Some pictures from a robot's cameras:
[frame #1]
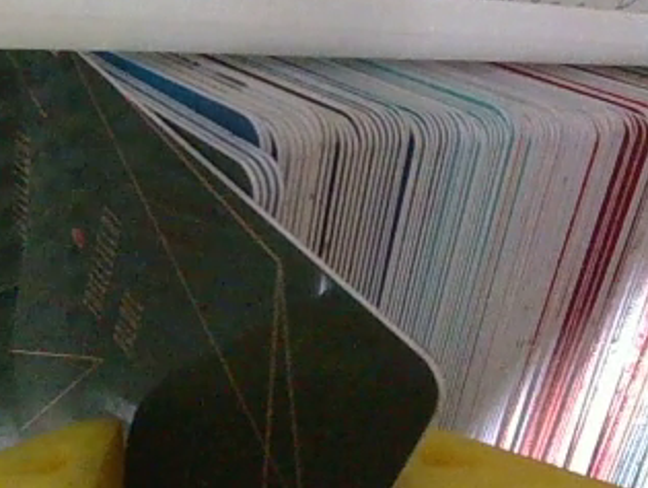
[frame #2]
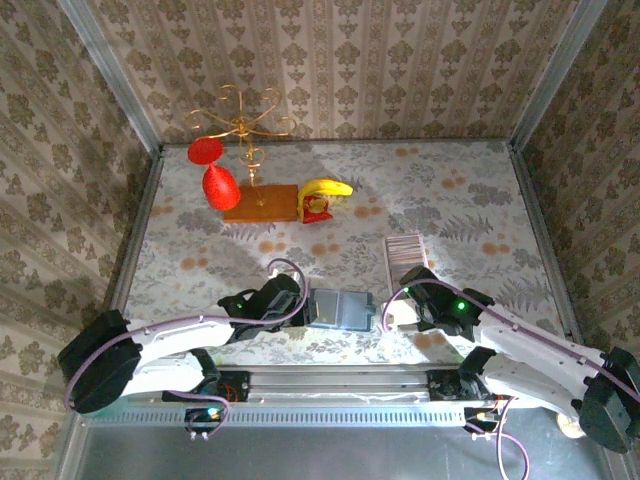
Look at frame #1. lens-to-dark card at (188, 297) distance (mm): 78
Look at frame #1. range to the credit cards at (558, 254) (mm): 111
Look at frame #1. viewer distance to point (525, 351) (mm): 118
